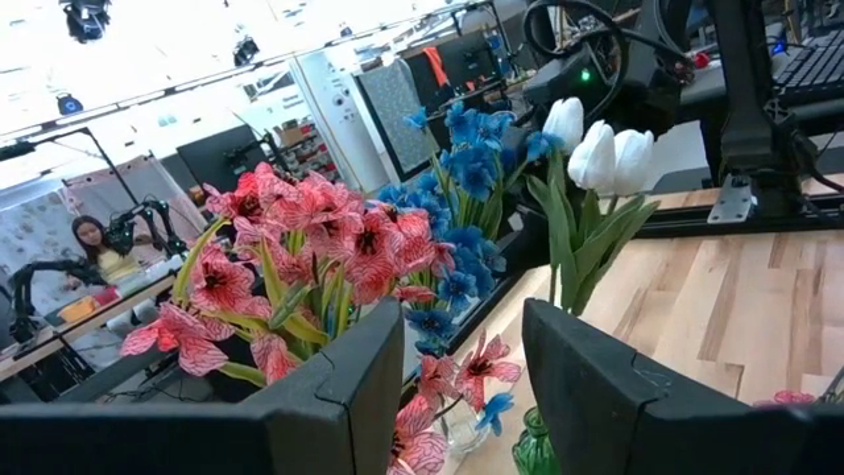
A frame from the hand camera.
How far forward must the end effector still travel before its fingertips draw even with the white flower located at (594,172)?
20.5 cm
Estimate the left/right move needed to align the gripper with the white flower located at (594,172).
right: 10.8 cm
